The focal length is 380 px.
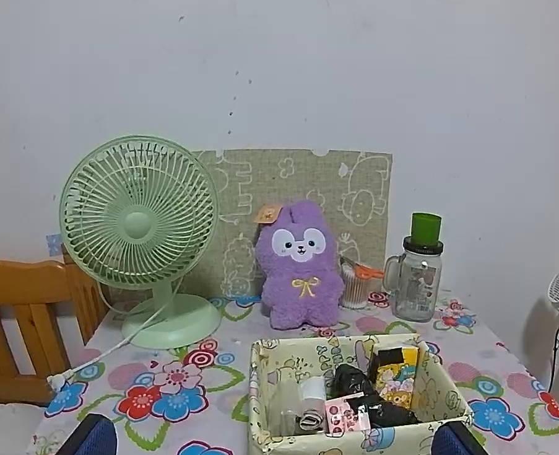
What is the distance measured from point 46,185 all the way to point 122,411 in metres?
0.479

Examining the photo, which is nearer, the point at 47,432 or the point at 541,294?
the point at 47,432

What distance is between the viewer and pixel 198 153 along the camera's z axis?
2.211 ft

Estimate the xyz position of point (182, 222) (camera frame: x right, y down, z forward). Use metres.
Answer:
(-0.125, -0.008, 0.485)

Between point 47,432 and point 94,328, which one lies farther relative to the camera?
point 94,328

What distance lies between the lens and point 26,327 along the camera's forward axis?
680 mm

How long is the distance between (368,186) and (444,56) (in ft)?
1.062

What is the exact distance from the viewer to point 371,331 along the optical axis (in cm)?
60.1

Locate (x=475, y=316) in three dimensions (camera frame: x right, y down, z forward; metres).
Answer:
(0.379, 0.154, 0.649)

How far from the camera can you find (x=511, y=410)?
391 millimetres

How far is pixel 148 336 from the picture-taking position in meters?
0.563

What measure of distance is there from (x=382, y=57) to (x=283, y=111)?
0.722 feet

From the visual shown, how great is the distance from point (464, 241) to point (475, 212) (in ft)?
0.226

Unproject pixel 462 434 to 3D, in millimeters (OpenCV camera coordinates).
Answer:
(53, 56, 87)

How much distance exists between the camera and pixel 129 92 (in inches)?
24.85

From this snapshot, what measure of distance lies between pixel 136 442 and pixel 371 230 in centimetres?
56.5

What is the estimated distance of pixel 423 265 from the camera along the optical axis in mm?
614

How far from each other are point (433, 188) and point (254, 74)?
406 millimetres

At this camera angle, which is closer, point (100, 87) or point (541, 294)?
point (100, 87)

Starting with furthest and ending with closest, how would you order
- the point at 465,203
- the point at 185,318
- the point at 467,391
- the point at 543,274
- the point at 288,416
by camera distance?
the point at 543,274
the point at 465,203
the point at 185,318
the point at 467,391
the point at 288,416

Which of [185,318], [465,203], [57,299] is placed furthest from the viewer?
[465,203]

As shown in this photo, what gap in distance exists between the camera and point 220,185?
2.272ft

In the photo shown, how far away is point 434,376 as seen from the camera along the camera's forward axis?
0.343 meters
